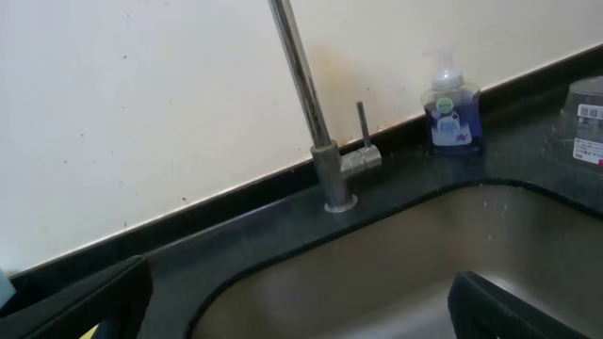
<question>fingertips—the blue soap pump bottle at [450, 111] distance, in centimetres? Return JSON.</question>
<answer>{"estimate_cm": 44.6}</answer>
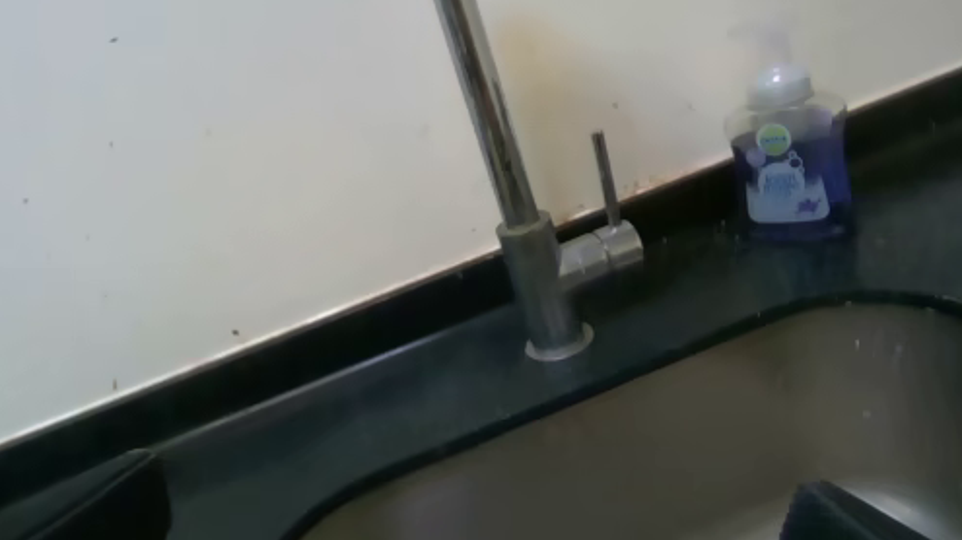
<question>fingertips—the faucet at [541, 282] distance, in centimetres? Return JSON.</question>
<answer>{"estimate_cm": 32.9}</answer>
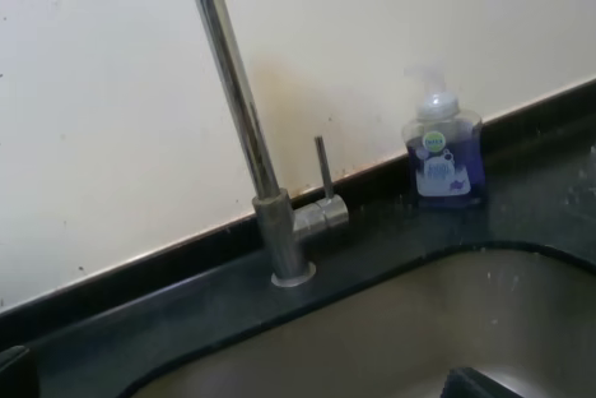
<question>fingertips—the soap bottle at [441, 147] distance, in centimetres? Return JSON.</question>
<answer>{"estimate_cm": 44.5}</answer>
